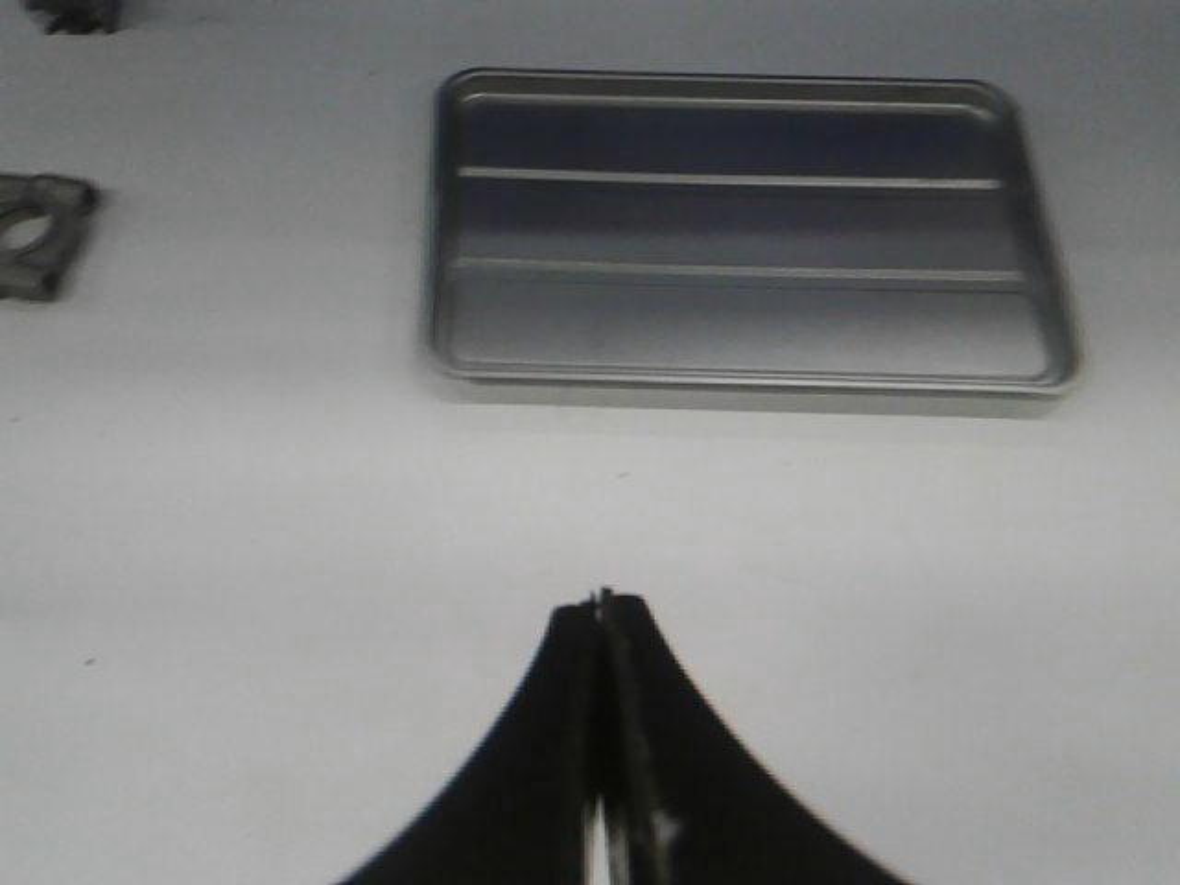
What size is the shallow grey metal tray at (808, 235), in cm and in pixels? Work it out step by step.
True size: about 23.4 cm
Edge pixels: (438, 224), (1046, 239)
Apparent size = sqrt((1046 - 438)^2 + (239 - 224)^2) = 608 px
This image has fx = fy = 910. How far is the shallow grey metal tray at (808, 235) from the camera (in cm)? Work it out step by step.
Distance from the camera = focal length * true size / apparent size = 910 * 23.4 / 608 = 35.0 cm
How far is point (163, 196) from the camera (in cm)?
36.0
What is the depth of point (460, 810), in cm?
7.1
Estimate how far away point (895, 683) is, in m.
0.285
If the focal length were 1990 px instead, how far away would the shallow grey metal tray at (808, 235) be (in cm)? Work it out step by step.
Distance from the camera = focal length * true size / apparent size = 1990 * 23.4 / 608 = 76.6 cm
